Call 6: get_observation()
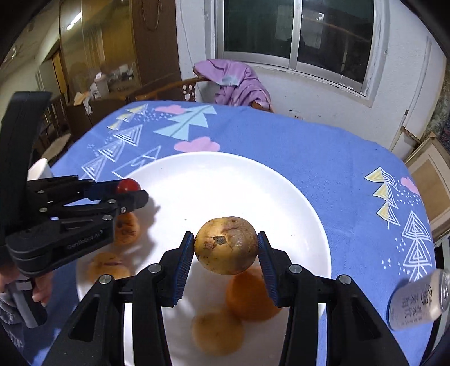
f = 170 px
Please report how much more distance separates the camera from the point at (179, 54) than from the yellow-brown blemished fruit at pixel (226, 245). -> 83.8 cm
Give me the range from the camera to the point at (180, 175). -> 21.7 cm
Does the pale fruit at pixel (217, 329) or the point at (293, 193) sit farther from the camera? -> The point at (293, 193)
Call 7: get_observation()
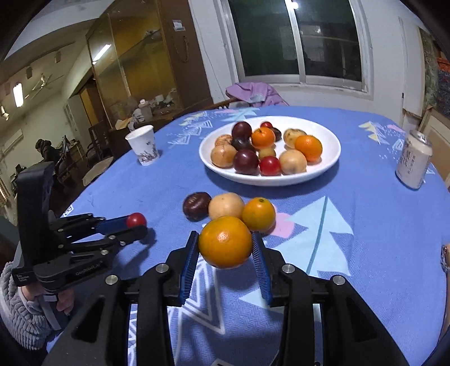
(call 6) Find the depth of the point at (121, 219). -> 15.1 cm
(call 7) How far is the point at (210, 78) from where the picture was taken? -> 129.3 cm
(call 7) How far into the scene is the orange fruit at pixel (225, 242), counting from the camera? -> 10.5 cm
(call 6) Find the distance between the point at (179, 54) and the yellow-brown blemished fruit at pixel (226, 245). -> 138.9 cm
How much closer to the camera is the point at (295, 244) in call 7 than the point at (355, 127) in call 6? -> 70.5 cm
